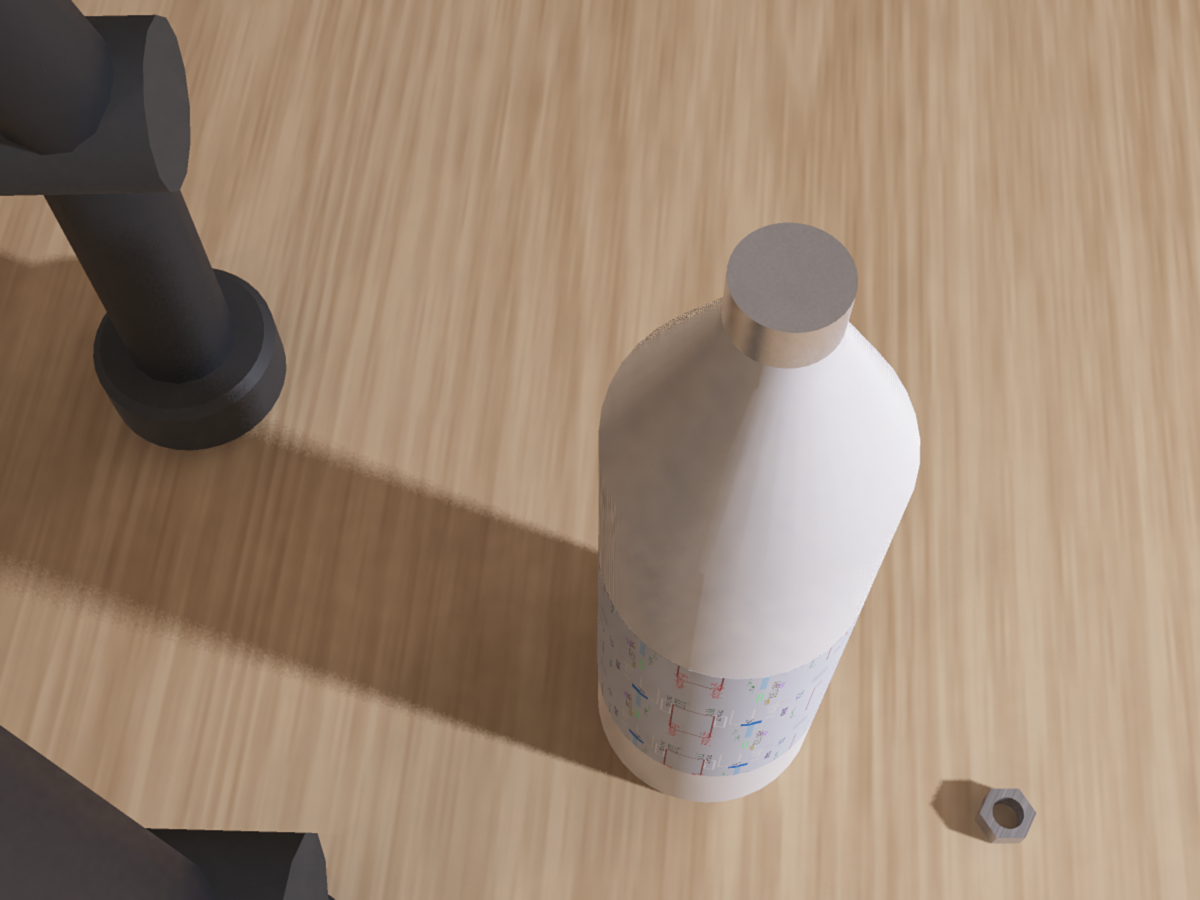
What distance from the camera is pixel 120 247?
556 mm

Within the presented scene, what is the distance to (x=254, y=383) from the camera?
0.650m

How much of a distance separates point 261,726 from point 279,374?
0.158 m

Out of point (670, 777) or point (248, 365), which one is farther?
point (248, 365)

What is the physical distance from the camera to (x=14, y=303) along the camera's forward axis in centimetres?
70.5

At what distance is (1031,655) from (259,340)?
356 millimetres

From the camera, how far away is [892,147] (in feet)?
2.453

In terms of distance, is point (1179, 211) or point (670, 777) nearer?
point (670, 777)

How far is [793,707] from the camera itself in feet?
1.661

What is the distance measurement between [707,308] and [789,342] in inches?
1.90

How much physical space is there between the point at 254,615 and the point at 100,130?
0.740ft

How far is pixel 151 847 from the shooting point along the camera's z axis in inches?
13.44

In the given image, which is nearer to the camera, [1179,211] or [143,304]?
[143,304]

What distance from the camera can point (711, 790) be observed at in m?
0.583

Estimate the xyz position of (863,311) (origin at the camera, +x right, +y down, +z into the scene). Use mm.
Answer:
(123, -65, 704)

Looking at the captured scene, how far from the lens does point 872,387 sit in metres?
0.379

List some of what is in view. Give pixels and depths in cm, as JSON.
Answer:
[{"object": "bottle", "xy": [743, 516], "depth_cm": 38.0}]

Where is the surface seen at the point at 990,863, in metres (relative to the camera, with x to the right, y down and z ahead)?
(0.153, 0.162, 0.589)
